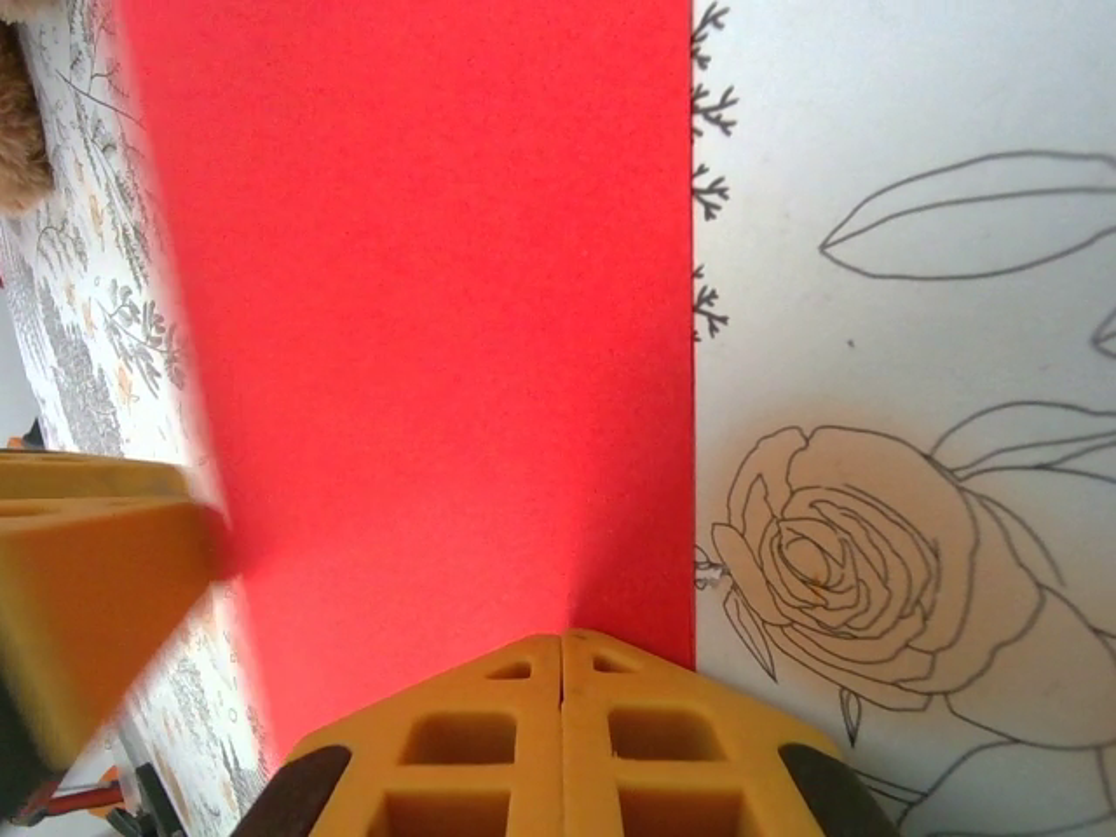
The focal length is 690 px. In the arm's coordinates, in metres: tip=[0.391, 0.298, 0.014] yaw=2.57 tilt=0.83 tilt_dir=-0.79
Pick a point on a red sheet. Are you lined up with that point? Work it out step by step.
Red sheet: at (428, 199)
Going straight down, the gripper lands at: (567, 665)
Error right in the image: about -0.024 m
Error up in the image: about 0.062 m
Image right, in the arm's axes = (cos(yaw), sin(yaw)) = (cos(2.57), sin(2.57)) = (-0.841, 0.541)
Image up, in the arm's axes = (-sin(yaw), cos(yaw)) = (-0.541, -0.841)
Move = error right * image right + error up * image up = -0.024 * (-0.841, 0.541) + 0.062 * (-0.541, -0.841) = (-0.013, -0.065) m
Target = tip + move = (0.391, 0.298) + (-0.013, -0.065) = (0.378, 0.233) m
Distance to move = sqrt((-0.013)^2 + (-0.065)^2) = 0.066 m
Lined up (within 0.02 m)? 0.066 >= 0.02, so no
